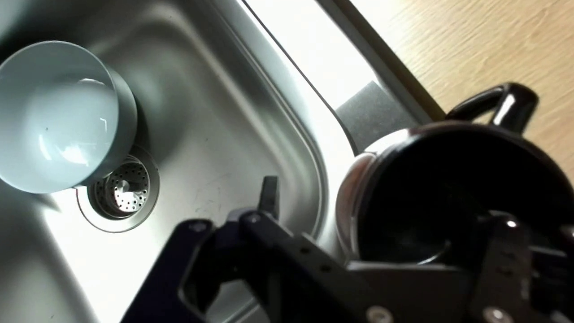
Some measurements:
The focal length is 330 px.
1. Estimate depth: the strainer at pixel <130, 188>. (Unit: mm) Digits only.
419
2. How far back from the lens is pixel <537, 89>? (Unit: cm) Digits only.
23.1
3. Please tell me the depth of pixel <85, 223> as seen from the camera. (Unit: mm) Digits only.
423
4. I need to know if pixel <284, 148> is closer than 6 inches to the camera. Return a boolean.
False
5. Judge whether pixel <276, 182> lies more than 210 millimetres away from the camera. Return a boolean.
False
